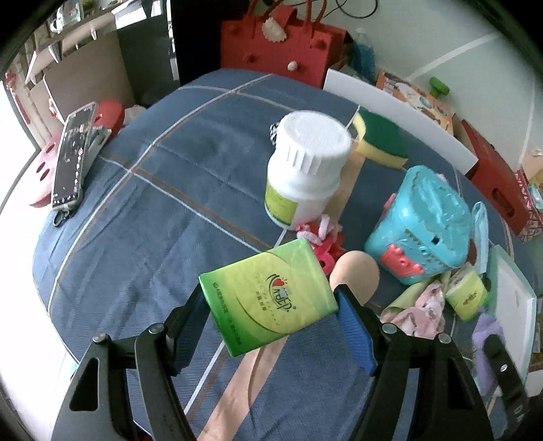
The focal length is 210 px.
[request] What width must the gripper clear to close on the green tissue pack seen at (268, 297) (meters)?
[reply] 0.061m
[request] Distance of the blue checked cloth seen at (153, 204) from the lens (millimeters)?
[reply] 195mm
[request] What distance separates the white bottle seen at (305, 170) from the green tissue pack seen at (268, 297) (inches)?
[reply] 3.1in
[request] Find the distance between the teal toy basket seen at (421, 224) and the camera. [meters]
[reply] 0.118m
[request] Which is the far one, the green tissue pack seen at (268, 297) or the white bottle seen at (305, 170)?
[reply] the white bottle
